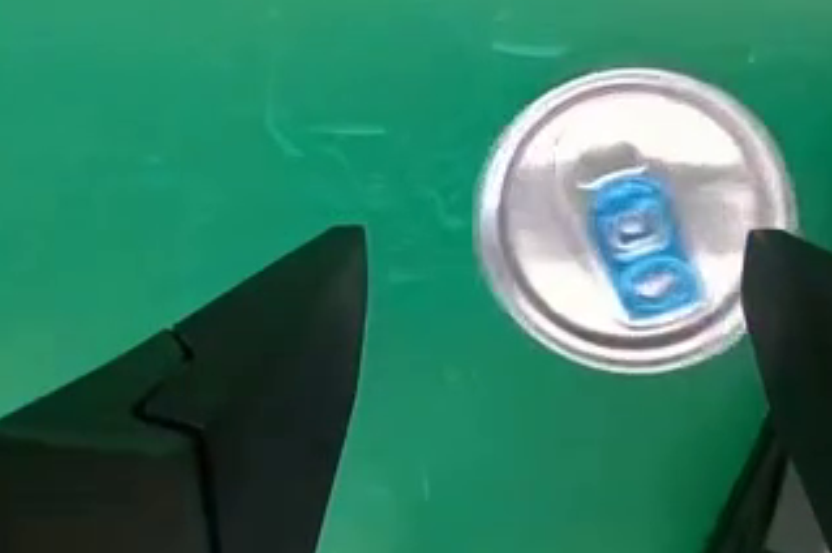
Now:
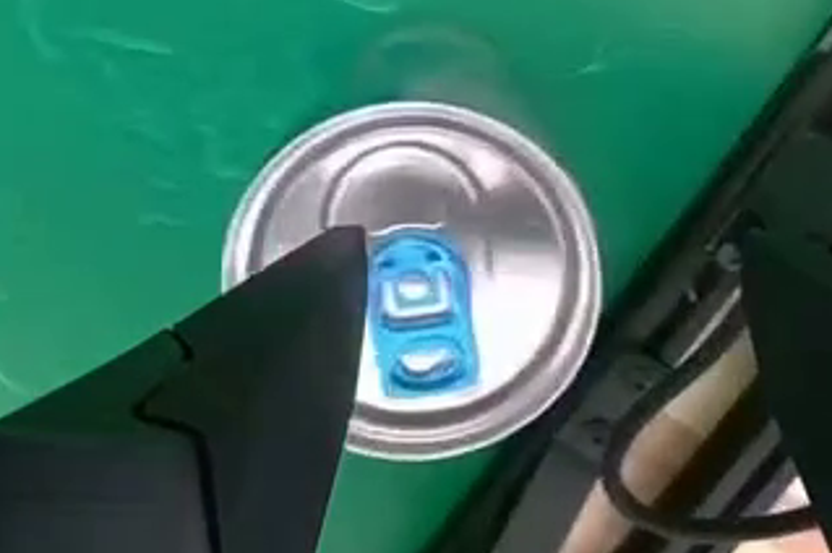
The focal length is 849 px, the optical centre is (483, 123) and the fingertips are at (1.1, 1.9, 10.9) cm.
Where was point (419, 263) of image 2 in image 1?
[632, 203]
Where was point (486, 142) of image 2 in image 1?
[661, 93]
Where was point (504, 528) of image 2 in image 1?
[774, 506]
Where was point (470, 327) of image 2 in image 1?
[680, 256]
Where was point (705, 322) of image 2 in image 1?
out of view
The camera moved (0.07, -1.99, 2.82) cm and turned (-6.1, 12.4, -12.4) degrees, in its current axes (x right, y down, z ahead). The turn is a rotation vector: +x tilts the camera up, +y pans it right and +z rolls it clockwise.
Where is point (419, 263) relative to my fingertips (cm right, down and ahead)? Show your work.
In image 1: (632, 203)
Lens distortion: small
Corrected for the turn = (632, 203) rotated by (6.1, -12.4, 12.4) degrees = (437, 122)
Shift in y = 122 - 263 = -141 px
Pixels from centre = 122 - 123 = -1 px
Depth = (focal length * move down - pixels from centre * move ahead) / shift = (849 * (-1.99) - (-1) * 2.82) / (-141) = (-1689.51 - (-2.82)) / (-141) = -1686.69 / (-141) = 12.0 cm
Right of the camera = (x - centre x) * depth / focal length = (419 - 483) * 12.0 / 849 = -0.9 cm
Down from the camera = (y - centre y) * depth / focal length = (263 - 123) * 12.0 / 849 = 2.0 cm
Offset = (right, down, depth) - fingertips = (-0.9, 2.0, 12.0) - (1.1, 1.9, 10.9) = (-2.0, 0.1, 1.1) cm
Between the fingers? maybe
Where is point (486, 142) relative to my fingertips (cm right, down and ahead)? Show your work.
In image 1: (661, 93)
Lens distortion: small
Corrected for the turn = (661, 93) rotated by (6.1, -12.4, 12.4) degrees = (489, 23)
Shift in y = 23 - 142 = -119 px
Pixels from centre = 23 - 123 = -100 px
Depth = (focal length * move down - pixels from centre * move ahead) / shift = (849 * (-1.99) - (-100) * 2.82) / (-119) = (-1689.51 - (-282)) / (-119) = -1407.51 / (-119) = 11.8 cm
Right of the camera = (x - centre x) * depth / focal length = (486 - 483) * 11.8 / 849 = 0.0 cm
Down from the camera = (y - centre y) * depth / focal length = (142 - 123) * 11.8 / 849 = 0.3 cm
Offset = (right, down, depth) - fingertips = (0.0, 0.3, 11.8) - (1.1, 1.9, 10.9) = (-1.1, -1.6, 0.9) cm
Between the fingers? maybe
